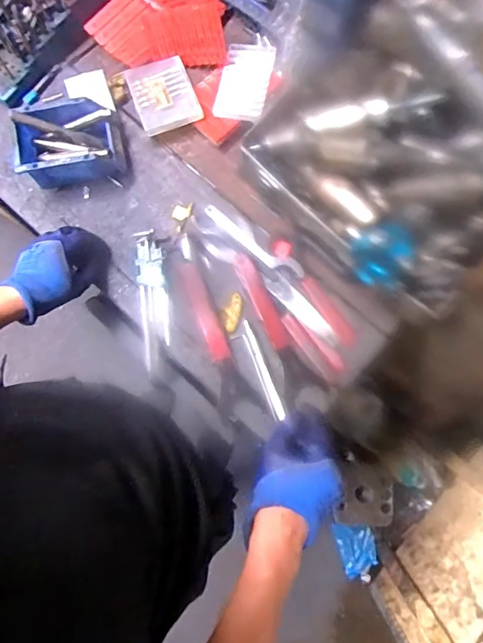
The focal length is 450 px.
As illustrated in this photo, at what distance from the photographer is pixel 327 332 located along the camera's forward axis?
66.9cm

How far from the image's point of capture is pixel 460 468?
1.21 m

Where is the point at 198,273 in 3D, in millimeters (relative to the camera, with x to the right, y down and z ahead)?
(-65, -73, 689)

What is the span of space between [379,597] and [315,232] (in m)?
1.06

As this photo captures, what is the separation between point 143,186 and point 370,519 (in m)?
1.02

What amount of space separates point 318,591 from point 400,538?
289mm

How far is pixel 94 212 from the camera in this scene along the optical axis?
0.71 m

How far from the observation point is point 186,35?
2.375 feet

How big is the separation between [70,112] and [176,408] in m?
0.47

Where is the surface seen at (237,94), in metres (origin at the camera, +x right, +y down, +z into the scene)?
(-0.006, -0.371, 0.742)

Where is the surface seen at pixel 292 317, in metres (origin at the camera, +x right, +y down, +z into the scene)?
(0.075, -0.005, 0.674)

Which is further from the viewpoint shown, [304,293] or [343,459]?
[343,459]

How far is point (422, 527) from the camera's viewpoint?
1.25 m

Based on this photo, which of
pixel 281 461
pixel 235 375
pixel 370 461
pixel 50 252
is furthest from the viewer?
pixel 370 461

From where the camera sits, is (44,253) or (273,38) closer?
(44,253)

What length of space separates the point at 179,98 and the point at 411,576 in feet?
4.02

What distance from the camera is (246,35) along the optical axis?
768 mm

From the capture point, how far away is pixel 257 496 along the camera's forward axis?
1.486ft

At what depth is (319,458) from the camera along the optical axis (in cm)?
45.5

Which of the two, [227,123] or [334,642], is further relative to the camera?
[334,642]

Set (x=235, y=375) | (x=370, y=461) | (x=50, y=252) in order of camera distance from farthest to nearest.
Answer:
1. (x=370, y=461)
2. (x=235, y=375)
3. (x=50, y=252)

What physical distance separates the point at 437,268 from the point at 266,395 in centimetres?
29.5

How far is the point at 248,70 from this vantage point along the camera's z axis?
73.4 cm
